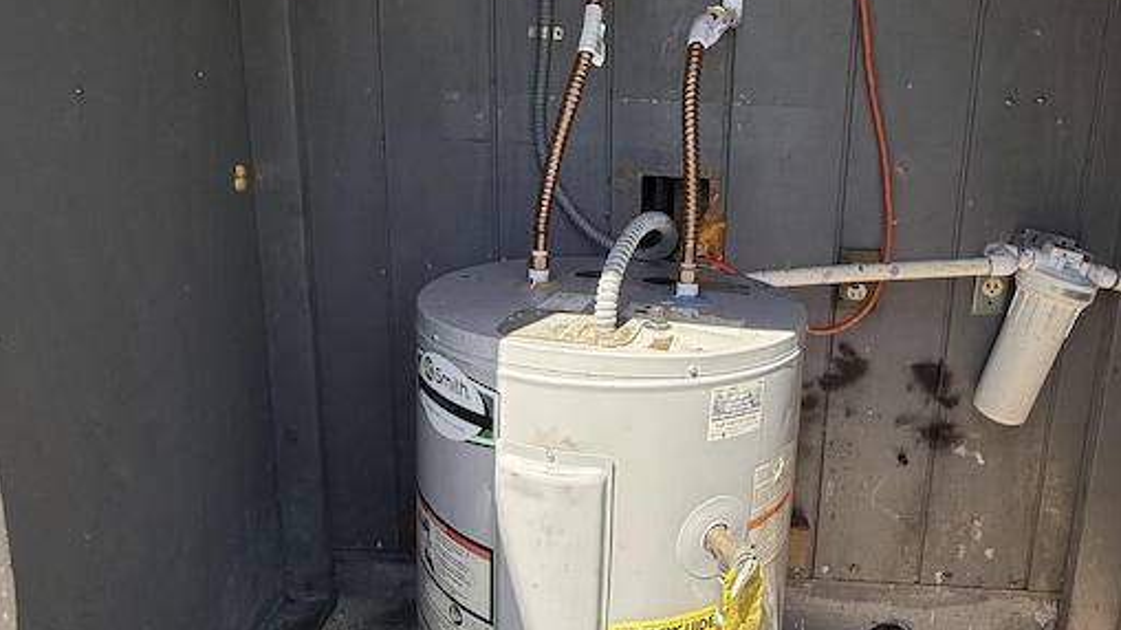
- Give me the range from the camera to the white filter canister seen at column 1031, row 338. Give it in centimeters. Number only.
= 156.8
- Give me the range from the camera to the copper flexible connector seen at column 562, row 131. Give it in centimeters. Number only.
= 128.1
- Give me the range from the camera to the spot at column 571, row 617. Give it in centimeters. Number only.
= 112.7
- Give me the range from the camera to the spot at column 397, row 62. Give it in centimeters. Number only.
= 168.0
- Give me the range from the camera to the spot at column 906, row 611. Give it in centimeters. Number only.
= 180.9
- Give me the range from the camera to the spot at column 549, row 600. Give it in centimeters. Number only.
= 112.8
